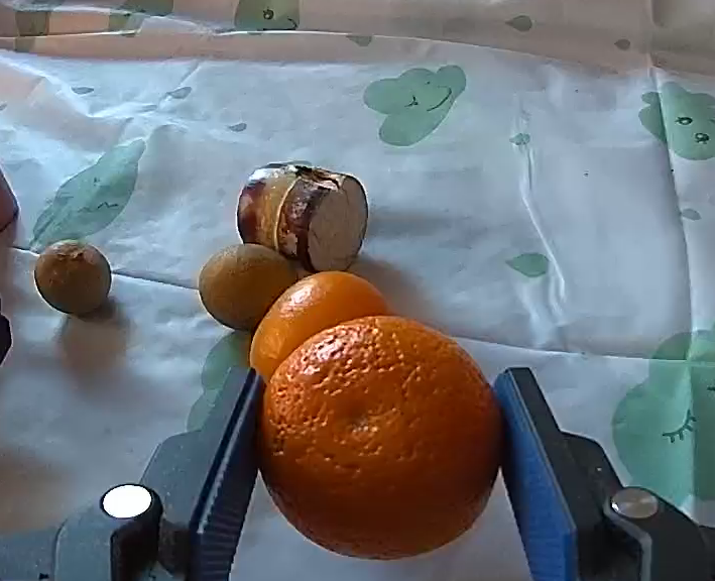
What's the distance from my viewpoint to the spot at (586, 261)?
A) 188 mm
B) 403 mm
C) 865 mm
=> A
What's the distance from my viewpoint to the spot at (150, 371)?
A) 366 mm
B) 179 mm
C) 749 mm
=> B
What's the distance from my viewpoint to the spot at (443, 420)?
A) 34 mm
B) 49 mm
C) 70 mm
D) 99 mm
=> D
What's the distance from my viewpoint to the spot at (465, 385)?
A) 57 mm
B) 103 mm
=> B
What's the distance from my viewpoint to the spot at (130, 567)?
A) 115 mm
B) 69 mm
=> B
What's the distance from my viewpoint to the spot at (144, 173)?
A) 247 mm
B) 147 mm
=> A
